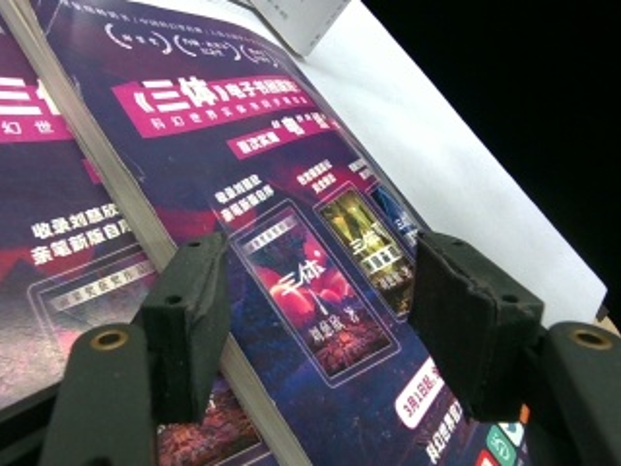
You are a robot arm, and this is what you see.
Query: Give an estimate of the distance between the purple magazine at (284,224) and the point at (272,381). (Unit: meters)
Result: 0.061 meters
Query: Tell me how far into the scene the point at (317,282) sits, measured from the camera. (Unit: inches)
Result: 5.9 inches
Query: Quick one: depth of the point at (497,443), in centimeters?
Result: 15.4 centimeters
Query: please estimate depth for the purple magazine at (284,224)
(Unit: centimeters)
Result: 15.7 centimeters
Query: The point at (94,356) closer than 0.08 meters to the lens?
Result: yep
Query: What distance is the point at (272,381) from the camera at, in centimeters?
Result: 11.5 centimeters
